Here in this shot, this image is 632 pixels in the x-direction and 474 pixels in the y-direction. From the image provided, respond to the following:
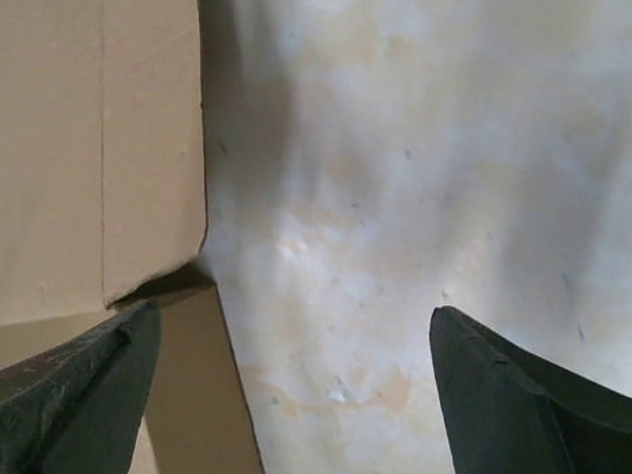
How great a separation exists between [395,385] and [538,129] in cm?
11.1

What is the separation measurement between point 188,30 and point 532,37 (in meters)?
0.115

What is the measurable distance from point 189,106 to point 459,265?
111 millimetres

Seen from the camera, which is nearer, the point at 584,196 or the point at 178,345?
the point at 584,196

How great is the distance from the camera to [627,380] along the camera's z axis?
178 millimetres

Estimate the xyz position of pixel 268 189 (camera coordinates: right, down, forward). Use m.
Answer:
(-0.020, -0.020, 0.228)

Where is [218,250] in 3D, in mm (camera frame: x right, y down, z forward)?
(-45, 6, 246)

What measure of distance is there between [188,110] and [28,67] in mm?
115

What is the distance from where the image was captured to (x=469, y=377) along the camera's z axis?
0.117 meters

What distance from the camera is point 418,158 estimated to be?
7.74 inches

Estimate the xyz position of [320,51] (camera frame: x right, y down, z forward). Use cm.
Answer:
(0.1, -7.1, 20.7)

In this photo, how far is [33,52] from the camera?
0.243 metres

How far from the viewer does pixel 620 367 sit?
0.585 ft

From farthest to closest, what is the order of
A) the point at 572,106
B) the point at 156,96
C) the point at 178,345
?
the point at 178,345, the point at 156,96, the point at 572,106

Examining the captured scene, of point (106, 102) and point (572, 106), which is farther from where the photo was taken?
point (106, 102)

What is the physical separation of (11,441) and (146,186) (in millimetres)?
129

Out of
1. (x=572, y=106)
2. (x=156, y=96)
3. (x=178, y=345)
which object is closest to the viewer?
(x=572, y=106)

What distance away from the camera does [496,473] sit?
0.101 metres

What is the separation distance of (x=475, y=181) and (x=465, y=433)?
0.097 m

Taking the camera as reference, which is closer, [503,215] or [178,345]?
[503,215]

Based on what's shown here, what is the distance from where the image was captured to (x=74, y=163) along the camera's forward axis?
0.710 ft

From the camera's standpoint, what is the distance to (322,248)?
221 millimetres

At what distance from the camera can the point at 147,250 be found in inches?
7.31
